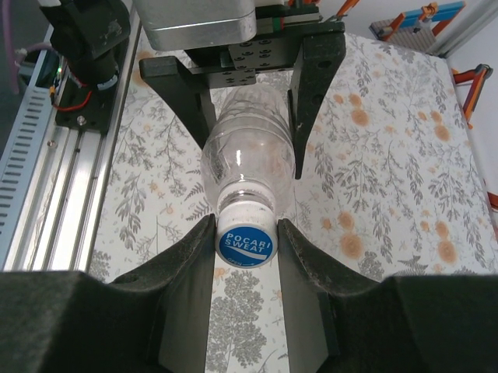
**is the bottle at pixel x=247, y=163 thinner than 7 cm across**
Yes.

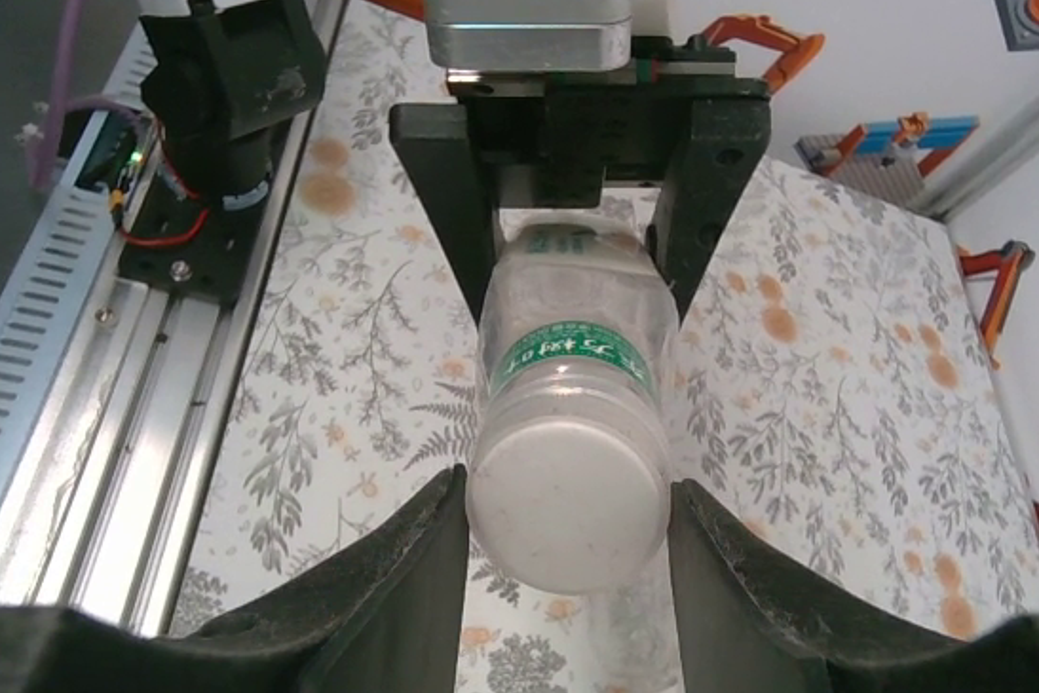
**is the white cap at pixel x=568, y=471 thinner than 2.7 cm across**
No.

